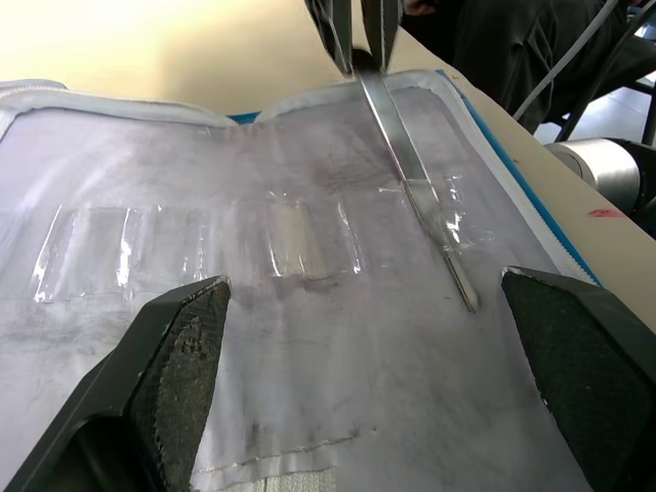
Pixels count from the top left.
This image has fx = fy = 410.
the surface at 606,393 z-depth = 2.5 in
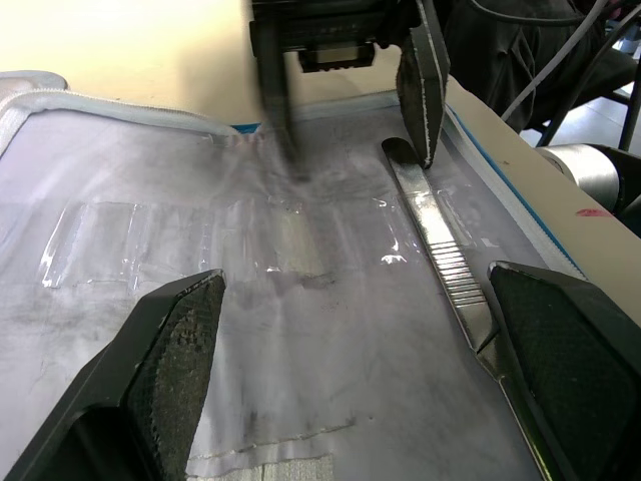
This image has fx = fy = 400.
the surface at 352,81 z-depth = 7.6 in
